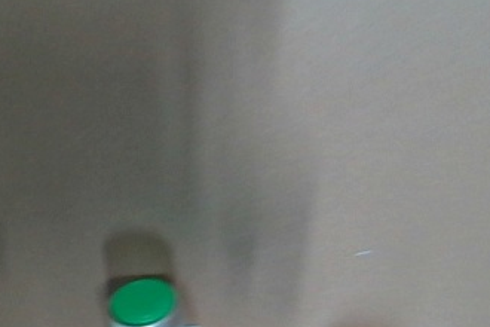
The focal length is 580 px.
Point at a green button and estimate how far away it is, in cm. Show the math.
Pixel: (144, 300)
Edges: (110, 303), (175, 303)
Size in the image = 175 - 110 = 65 px
True size ≈ 2.2 cm
Distance from the camera = focal length × true size / size in the image = 580 × 2.2 / 65 = 19.6 cm
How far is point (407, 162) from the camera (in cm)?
19.5
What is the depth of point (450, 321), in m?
0.227
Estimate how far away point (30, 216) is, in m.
0.214
